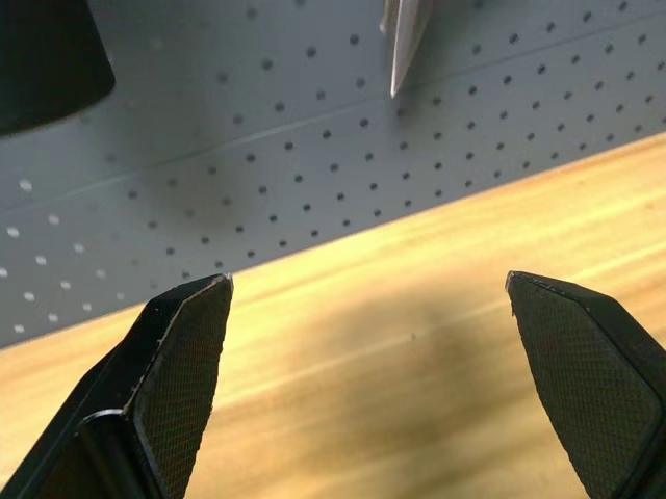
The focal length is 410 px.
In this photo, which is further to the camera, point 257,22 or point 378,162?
point 378,162

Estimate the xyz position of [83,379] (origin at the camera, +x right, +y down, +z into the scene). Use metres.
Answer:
(-0.038, 0.019, 0.063)

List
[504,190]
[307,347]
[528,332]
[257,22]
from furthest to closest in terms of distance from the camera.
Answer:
[504,190]
[307,347]
[257,22]
[528,332]

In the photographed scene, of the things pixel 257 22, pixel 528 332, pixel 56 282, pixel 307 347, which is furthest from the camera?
pixel 56 282

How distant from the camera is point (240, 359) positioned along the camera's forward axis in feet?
0.811

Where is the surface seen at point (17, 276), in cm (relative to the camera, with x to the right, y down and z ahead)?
(-20.8, 1.3, 26.9)

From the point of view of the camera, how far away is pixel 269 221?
28.7 cm

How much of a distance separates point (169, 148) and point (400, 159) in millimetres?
147

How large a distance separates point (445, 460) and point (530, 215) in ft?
0.597

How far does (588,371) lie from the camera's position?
72 mm

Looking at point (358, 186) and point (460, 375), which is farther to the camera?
point (358, 186)

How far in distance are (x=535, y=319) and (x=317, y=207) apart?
209 millimetres

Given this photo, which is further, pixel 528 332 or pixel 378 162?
pixel 378 162

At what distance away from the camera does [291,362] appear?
0.240 m

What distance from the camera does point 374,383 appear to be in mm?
224

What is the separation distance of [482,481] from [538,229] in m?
0.172

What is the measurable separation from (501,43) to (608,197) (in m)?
0.138

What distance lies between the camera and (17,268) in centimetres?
26.5

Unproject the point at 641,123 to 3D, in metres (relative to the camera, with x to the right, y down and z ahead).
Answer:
(0.242, -0.103, 0.312)

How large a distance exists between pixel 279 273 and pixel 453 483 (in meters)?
0.170

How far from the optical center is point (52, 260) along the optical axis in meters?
0.268

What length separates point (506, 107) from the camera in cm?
27.1

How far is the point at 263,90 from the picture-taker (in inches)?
8.91
